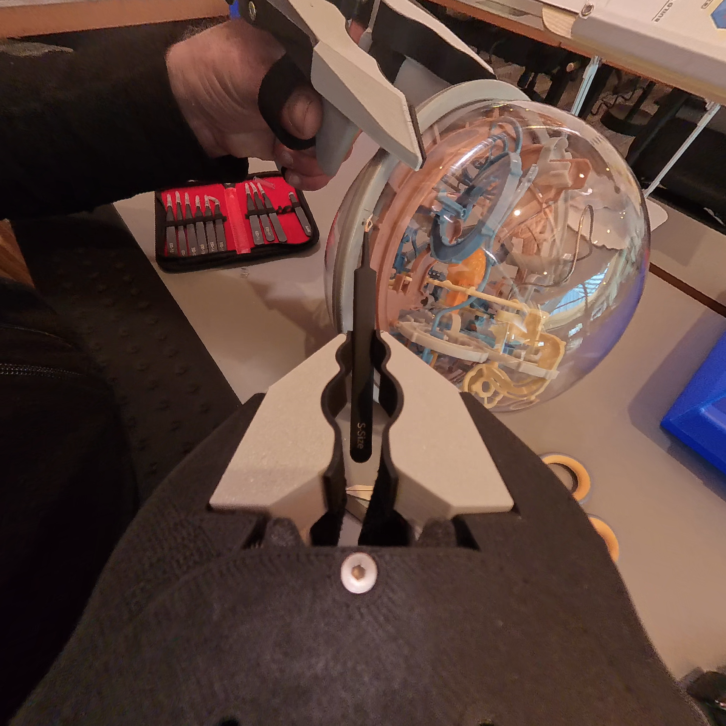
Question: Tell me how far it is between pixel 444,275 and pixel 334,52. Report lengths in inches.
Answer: 4.1

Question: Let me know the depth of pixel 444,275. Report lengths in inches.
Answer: 6.2

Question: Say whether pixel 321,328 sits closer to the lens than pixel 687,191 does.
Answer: Yes

